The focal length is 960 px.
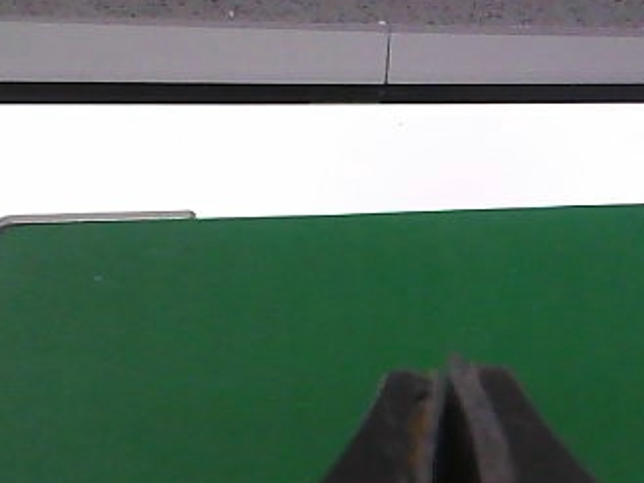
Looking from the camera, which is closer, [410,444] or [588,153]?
[410,444]

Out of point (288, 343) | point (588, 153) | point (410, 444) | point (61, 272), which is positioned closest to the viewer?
point (410, 444)

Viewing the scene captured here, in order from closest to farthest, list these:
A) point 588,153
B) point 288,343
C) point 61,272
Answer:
point 288,343
point 61,272
point 588,153

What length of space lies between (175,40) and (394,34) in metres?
0.125

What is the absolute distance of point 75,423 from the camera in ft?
1.083

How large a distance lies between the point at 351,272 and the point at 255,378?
62mm

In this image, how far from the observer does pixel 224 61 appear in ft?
1.880

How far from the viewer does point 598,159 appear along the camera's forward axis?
1.796ft

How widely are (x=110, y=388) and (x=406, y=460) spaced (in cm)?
26.5

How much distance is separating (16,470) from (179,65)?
310 millimetres

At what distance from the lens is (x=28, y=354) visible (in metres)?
0.352

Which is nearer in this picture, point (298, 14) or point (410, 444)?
point (410, 444)

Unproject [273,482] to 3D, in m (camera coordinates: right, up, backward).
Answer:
(-0.015, -0.076, -0.313)

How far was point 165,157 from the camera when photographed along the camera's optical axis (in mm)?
542

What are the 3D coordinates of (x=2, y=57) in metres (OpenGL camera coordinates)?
(-0.178, 0.104, -0.567)

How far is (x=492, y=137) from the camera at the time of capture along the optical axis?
1.838 ft

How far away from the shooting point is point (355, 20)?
54.2cm

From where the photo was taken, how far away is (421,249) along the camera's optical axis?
0.392 m

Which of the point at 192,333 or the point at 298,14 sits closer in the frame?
the point at 192,333

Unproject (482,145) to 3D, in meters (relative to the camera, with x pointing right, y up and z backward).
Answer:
(0.094, 0.056, -0.555)

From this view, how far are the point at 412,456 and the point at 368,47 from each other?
0.495 metres

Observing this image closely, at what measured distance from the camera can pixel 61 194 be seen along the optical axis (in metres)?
0.519
